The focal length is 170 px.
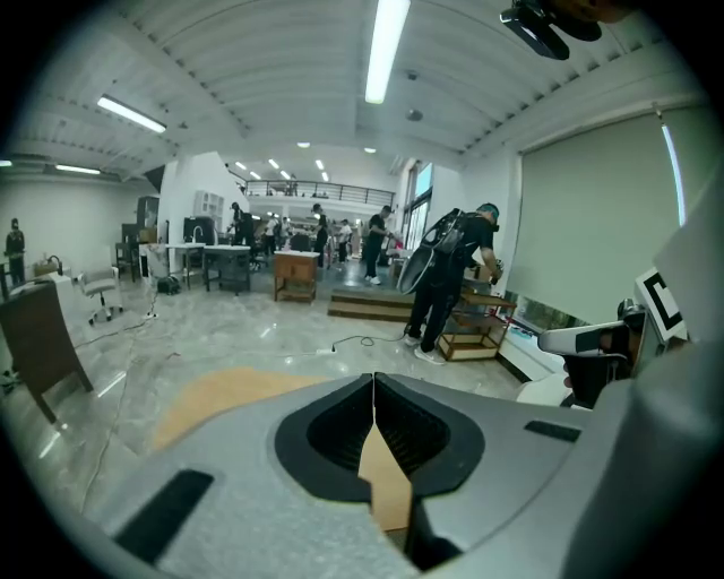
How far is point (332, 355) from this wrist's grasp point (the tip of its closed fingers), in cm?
145.6

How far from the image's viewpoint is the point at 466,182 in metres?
2.304

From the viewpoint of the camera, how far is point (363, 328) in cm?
200.5

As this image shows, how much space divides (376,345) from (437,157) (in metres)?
2.988

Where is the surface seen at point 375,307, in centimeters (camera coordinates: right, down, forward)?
(11.4, 25.6, 250.6)

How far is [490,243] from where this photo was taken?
1167 millimetres

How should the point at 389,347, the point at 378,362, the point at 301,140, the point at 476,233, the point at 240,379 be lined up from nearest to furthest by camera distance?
the point at 240,379
the point at 476,233
the point at 378,362
the point at 389,347
the point at 301,140

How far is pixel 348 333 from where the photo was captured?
6.117ft

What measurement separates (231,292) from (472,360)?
353.1 cm

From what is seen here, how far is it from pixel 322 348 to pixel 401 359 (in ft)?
2.383

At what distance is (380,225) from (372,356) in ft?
8.079

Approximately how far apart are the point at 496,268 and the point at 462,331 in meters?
0.856

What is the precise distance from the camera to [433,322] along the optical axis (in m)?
1.440

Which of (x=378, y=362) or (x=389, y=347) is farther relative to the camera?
(x=389, y=347)

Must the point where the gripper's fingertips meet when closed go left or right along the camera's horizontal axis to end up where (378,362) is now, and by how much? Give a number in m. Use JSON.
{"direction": "right", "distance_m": 0.089}

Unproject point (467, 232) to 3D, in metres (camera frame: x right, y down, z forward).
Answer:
(0.801, -0.458, 1.221)

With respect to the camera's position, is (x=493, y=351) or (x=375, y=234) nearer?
(x=493, y=351)

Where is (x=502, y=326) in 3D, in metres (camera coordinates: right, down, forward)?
(1.398, 0.379, 1.486)

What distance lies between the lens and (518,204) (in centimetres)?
153.2

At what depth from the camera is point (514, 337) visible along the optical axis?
140.1 cm

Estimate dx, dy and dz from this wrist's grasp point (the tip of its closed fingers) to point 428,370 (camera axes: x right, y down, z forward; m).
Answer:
(0.529, 0.660, 1.279)

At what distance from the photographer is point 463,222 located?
1.227 m

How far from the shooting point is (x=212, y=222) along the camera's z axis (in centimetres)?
266.8

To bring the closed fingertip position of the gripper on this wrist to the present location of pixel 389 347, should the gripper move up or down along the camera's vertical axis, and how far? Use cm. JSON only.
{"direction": "down", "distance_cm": 53.5}

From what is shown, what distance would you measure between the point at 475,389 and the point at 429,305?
2.809 ft

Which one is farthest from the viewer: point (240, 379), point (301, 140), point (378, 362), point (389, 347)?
point (301, 140)
